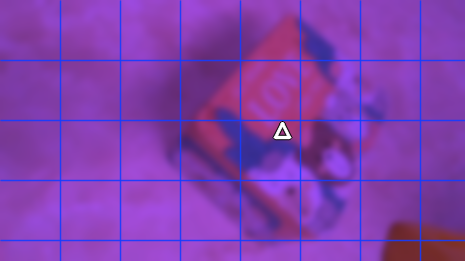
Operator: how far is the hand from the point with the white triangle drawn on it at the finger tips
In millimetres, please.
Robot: About 220 mm from the point with the white triangle drawn on it.
